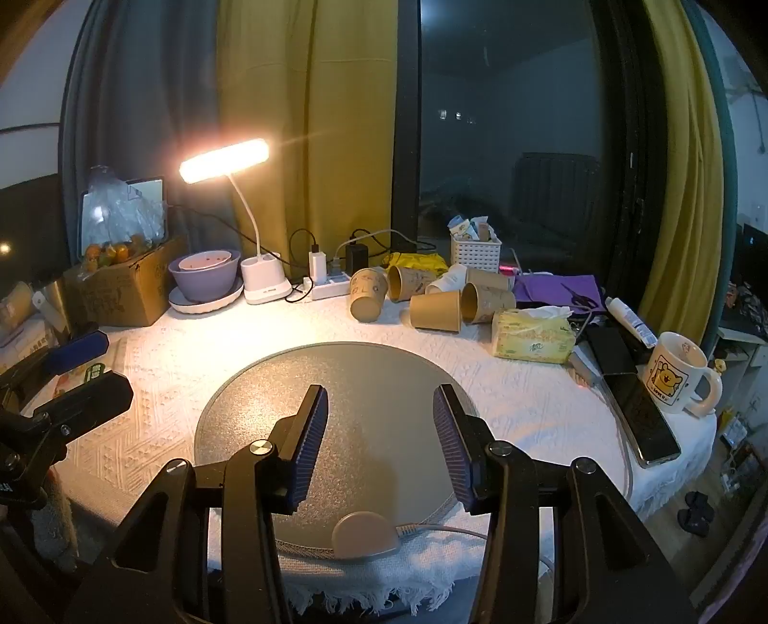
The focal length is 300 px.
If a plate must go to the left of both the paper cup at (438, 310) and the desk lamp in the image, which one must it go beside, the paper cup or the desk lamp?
the desk lamp
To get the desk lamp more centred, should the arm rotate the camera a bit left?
yes
